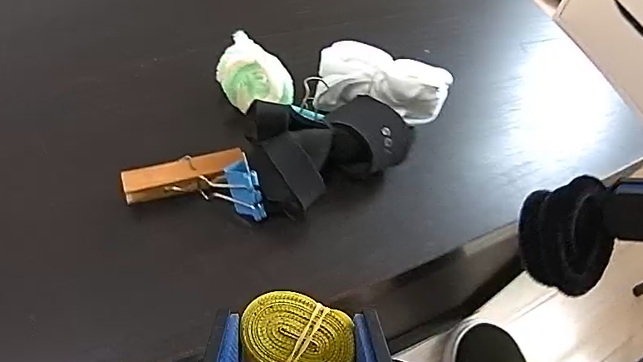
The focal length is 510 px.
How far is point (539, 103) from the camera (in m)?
0.321
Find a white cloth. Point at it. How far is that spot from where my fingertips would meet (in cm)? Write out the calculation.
Where the fingertips would meet: at (295, 336), depth ≈ 13.1 cm
White cloth: at (352, 68), depth ≈ 26.6 cm
Ahead = object depth - fingertip depth = 26.6 - 13.1 = 13.5 cm
Right of the fingertips ≈ 3.0 cm
Down from the fingertips ≈ -10.6 cm
Distance = sqrt(ahead^2 + right^2 + down^2) = sqrt(13.5^2 + 3.0^2 + (-10.6)^2) = 17.4 cm
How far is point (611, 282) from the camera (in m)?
0.711
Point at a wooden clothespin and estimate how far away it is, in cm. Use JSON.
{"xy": [176, 177], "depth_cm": 23.5}
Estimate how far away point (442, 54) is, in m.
0.331
